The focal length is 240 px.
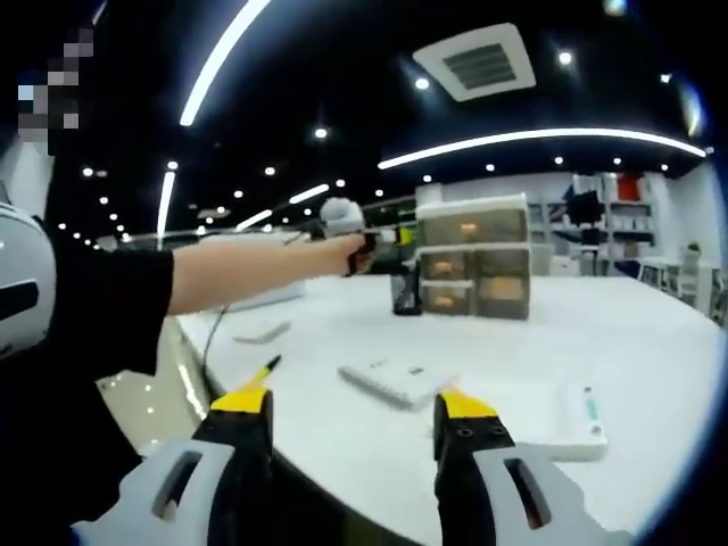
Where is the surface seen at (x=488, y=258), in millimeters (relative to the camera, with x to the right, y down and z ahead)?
(236, -41, 388)

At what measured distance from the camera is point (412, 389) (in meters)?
0.208

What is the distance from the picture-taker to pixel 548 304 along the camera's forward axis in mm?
451

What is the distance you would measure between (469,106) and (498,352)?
133.36 inches

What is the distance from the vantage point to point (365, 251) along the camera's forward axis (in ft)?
1.548

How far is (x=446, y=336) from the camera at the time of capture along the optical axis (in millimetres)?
371

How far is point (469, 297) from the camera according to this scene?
1.389 ft

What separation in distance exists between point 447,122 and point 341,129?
1562 millimetres

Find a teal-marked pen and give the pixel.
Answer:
[590,406]

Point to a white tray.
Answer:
[557,415]

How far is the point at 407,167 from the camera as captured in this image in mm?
4645

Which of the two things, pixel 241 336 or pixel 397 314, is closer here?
pixel 241 336

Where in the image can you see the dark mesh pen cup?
(405, 292)

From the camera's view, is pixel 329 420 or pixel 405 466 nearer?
pixel 405 466

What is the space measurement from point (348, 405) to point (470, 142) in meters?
4.017

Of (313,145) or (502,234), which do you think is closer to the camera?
(502,234)

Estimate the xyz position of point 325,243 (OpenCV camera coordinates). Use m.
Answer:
(-0.056, -0.066, 0.418)

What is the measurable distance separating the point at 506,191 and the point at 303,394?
5.606m

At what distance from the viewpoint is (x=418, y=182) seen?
5.233 meters

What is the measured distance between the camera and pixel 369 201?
5494 mm
